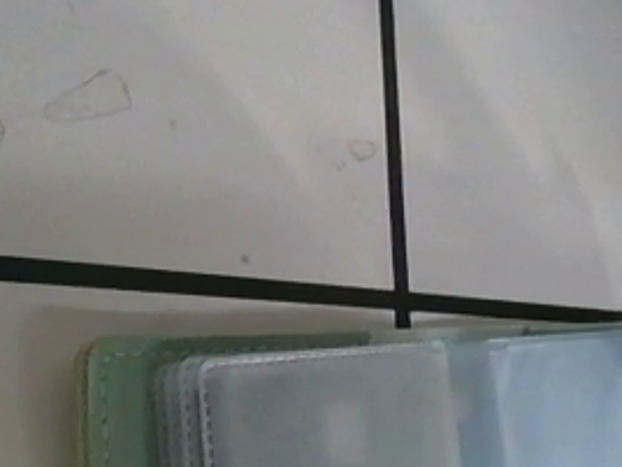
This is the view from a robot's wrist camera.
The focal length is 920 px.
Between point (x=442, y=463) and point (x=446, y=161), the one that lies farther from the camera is point (x=446, y=161).
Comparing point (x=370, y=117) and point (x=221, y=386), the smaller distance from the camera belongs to point (x=221, y=386).
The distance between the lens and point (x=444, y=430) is 16.8 cm.
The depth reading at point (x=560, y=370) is 19.2 cm.
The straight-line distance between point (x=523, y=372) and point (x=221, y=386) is 7.4 cm.
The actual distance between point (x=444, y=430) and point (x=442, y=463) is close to 0.6 cm.
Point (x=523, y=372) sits 18.6 cm from the camera.
